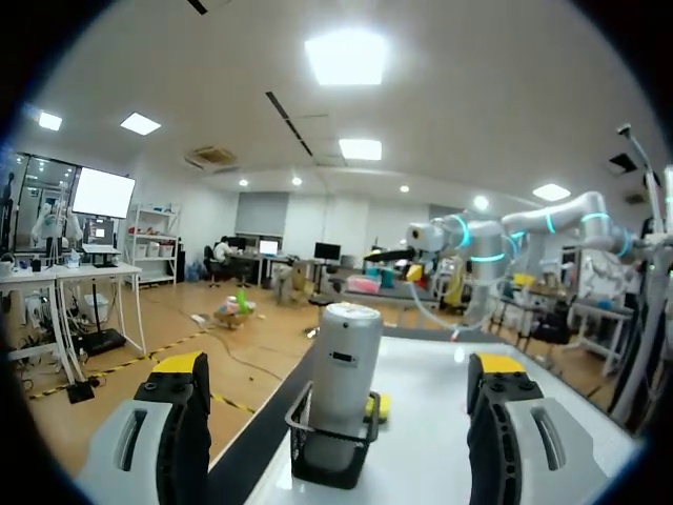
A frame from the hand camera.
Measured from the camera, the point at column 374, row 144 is 290.8 centimetres away.
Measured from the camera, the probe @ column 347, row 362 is 15.0 centimetres away.
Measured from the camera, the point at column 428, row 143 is 263.4 centimetres away.
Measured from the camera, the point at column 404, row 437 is 22.9 centimetres away.
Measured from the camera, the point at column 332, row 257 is 487.6 centimetres away.
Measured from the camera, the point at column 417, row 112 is 197.8 centimetres away.
